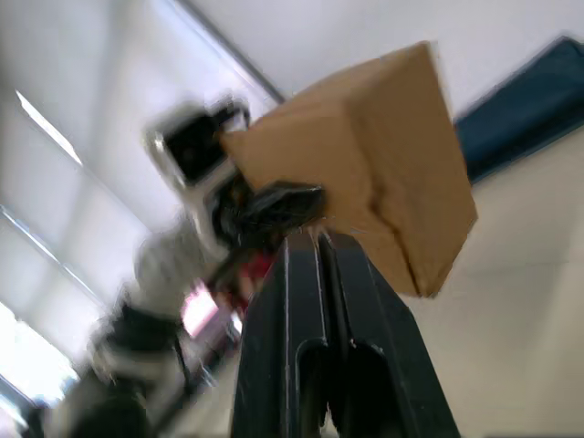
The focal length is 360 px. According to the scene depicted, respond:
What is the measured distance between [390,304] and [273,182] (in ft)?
0.470

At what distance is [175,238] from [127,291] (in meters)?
0.074

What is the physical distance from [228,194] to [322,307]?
0.571 ft

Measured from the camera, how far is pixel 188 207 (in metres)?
0.229

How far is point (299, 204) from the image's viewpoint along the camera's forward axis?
18.0 cm

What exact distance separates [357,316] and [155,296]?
27.0cm

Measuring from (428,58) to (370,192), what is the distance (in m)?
0.076

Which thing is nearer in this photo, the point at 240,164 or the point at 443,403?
the point at 443,403

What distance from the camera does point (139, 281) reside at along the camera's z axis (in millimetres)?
295

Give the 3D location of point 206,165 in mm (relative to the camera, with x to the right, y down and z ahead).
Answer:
(-54, -32, 225)

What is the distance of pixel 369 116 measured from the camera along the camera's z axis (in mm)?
129

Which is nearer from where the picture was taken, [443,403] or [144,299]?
[443,403]

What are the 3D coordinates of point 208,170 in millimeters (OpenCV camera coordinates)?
(-53, -30, 226)

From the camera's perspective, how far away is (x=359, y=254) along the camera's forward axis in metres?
0.076

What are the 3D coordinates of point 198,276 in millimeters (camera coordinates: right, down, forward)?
(-79, 49, 300)

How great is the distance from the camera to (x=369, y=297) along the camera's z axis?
0.215ft

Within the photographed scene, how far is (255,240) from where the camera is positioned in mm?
226

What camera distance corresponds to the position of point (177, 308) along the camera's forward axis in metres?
0.309

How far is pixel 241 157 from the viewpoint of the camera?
0.216m
